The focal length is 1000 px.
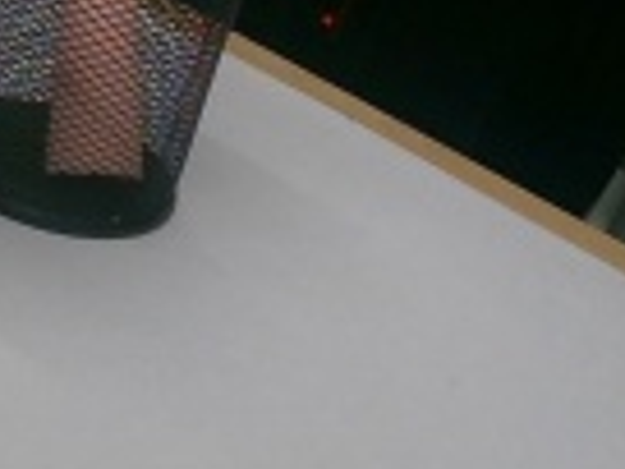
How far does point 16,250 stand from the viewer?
0.28 meters

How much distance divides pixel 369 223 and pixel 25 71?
15.9 centimetres

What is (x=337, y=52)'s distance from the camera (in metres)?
2.03

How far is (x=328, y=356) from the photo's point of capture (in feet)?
0.97

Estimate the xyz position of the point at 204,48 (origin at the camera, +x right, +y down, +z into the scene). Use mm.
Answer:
(-32, -54, 293)

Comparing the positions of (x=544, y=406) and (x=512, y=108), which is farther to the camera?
(x=512, y=108)

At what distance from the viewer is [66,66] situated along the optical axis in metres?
0.28

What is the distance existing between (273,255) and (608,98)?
1487 millimetres

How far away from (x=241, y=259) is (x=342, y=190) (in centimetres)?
9.4

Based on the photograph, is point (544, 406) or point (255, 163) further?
point (255, 163)

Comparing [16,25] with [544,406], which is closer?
[16,25]

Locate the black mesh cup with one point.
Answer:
[89,29]

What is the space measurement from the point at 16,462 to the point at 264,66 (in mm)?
383

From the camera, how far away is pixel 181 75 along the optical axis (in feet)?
0.95

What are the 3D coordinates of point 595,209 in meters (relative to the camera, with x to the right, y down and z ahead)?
(0.453, -0.037, 1.754)

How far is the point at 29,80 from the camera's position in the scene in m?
0.28

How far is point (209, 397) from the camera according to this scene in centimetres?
25.7

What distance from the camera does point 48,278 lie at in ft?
0.90
